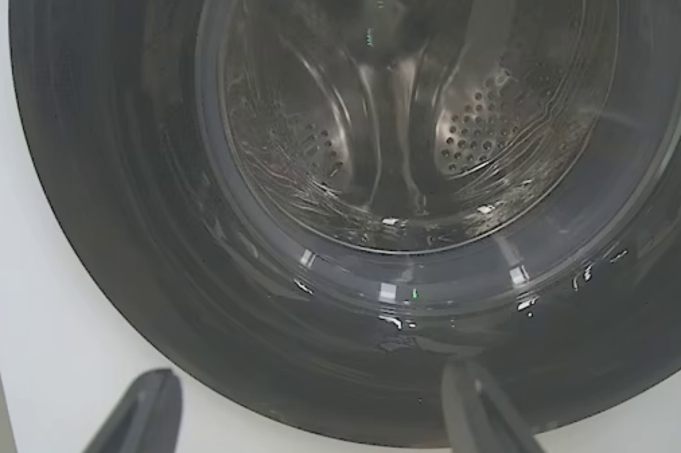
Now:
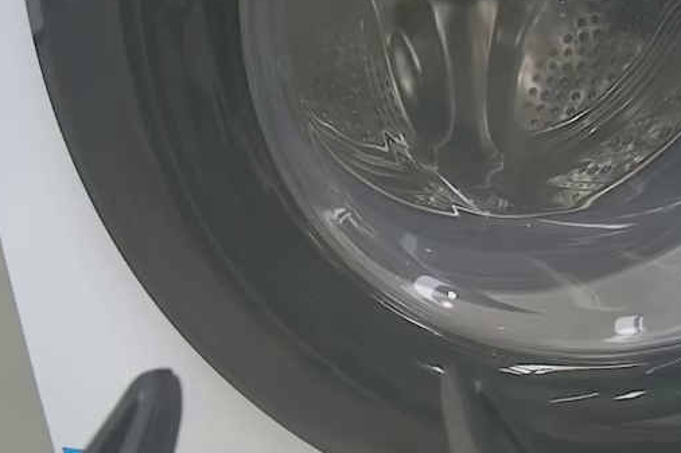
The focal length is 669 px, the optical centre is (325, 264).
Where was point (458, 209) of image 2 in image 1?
[386, 243]
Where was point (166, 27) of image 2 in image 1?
[134, 94]
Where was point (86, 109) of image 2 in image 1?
[66, 161]
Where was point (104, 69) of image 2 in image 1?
[82, 128]
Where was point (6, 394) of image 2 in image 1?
out of view
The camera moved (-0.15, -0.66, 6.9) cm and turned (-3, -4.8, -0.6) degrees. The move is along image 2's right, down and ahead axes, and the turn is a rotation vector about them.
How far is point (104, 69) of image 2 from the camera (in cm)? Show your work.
In image 1: (82, 128)
Lens distortion: small
Corrected for the turn = (82, 128) rotated by (3, 4.8, 0.6) degrees = (143, 93)
Shift in x = 143 - 104 = 39 px
Pixels from centre = 143 - 325 = -182 px
Depth = (focal length * move right - pixels from centre * move ahead) / shift = (669 * (-0.15) - (-182) * 6.9) / 39 = (-100.35 - (-1255.8)) / 39 = 1155.45 / 39 = 29.6 cm
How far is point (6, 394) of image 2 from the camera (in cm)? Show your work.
In image 1: out of view, so can't triangulate
Depth: about 69.4 cm
